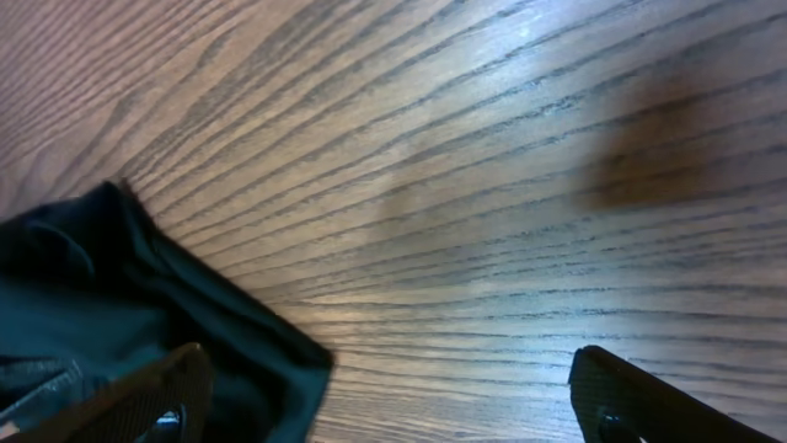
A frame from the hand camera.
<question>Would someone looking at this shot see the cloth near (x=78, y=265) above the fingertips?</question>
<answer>Yes.</answer>
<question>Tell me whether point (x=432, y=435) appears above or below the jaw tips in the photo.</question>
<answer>Below.</answer>
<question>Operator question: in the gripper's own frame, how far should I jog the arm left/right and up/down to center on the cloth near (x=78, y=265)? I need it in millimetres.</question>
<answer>182 mm to the left and 48 mm down.</answer>
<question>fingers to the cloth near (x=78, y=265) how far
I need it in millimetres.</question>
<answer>Approx. 226 mm.</answer>
